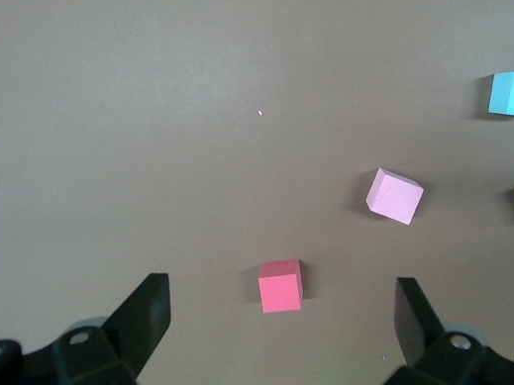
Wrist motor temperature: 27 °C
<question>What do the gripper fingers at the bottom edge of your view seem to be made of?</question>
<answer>They look like black plastic, with what seem to be round screw heads or fasteners on them.</answer>
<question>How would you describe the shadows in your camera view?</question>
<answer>The shadows beside the blocks are soft-edged and fairly faint.</answer>
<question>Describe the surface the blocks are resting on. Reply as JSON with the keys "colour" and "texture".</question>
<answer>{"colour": "greyish beige", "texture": "smooth and plain"}</answer>
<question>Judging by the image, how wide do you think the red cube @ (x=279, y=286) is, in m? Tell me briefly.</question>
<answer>Maybe 0.067 m.</answer>
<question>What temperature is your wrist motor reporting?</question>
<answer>27 °C</answer>
